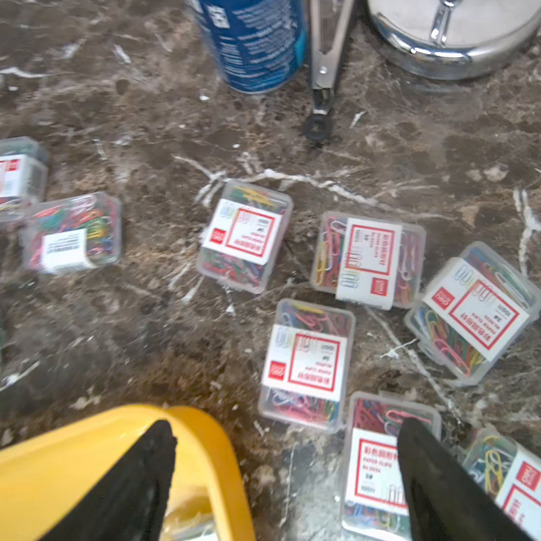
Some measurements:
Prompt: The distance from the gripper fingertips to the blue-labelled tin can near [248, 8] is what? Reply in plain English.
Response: Around 229mm, I'd say.

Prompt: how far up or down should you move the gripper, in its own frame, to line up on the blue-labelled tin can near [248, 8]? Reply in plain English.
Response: It's 130mm up in the gripper's frame.

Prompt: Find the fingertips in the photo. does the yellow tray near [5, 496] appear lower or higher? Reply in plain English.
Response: The yellow tray near [5, 496] is lower in the photo.

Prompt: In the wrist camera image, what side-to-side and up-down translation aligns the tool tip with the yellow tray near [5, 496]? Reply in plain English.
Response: That's 203mm to the left and 158mm down.

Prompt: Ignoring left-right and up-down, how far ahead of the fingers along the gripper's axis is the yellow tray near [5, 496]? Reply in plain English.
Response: Something like 67mm.

